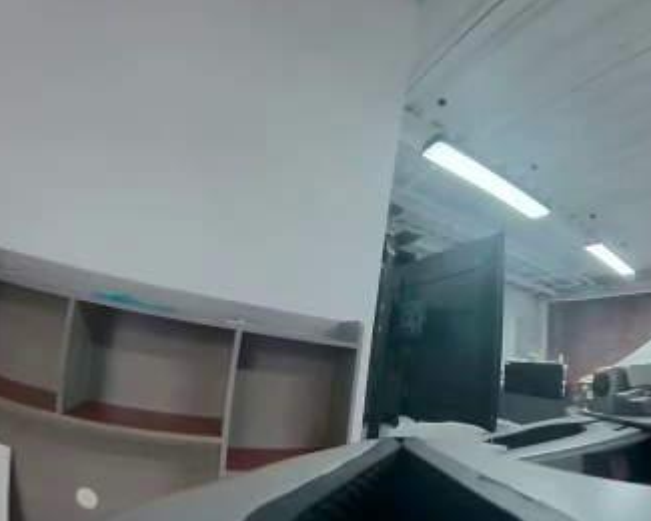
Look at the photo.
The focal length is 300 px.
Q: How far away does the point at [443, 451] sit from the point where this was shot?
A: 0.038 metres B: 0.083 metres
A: B
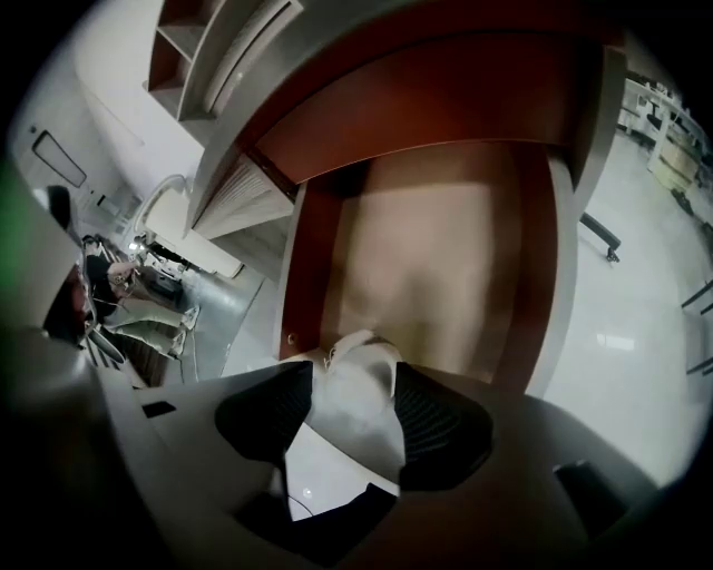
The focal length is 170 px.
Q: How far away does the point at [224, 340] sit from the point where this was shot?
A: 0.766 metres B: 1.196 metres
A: A
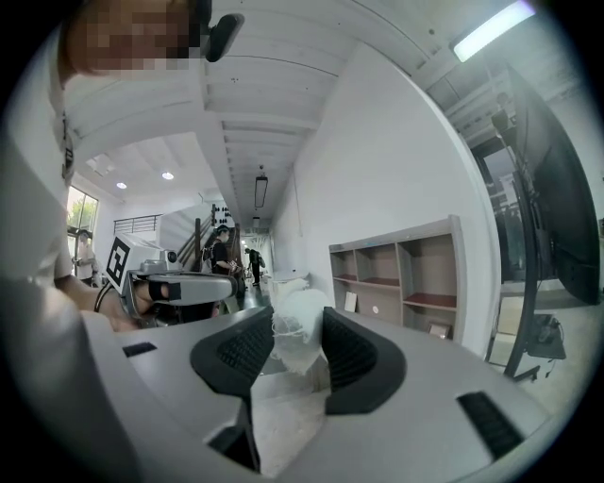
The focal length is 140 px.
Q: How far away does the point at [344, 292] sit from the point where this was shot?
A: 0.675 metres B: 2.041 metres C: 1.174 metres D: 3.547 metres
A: C
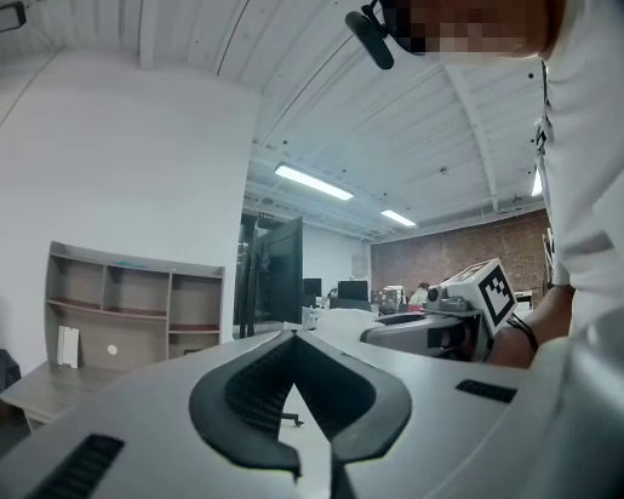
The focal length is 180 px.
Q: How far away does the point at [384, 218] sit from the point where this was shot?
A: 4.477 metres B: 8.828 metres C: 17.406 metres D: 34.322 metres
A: A
